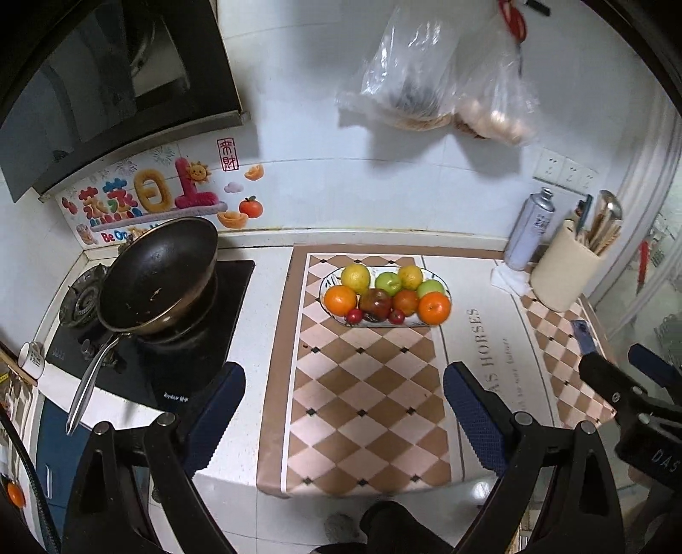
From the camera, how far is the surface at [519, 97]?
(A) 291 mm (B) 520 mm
A

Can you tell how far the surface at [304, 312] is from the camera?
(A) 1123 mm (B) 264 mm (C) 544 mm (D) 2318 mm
C

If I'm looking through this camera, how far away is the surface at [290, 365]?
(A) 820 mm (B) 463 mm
B

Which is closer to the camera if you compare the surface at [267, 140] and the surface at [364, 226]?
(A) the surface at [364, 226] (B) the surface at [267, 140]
B

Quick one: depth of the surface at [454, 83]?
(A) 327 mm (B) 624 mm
A

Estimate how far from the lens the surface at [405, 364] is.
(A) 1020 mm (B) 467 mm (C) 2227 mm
B

